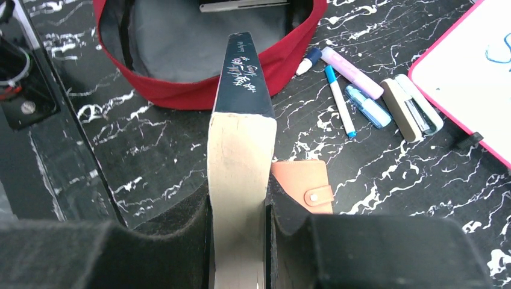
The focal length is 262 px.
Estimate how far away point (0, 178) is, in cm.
36.3
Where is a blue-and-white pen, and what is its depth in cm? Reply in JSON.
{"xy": [339, 102], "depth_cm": 40.6}
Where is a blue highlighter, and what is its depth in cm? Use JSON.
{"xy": [368, 108], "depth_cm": 40.0}
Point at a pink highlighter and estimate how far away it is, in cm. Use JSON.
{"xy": [351, 73], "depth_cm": 41.1}
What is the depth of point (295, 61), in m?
0.397
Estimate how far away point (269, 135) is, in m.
0.087
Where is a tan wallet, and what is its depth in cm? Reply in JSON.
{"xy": [304, 187], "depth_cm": 35.6}
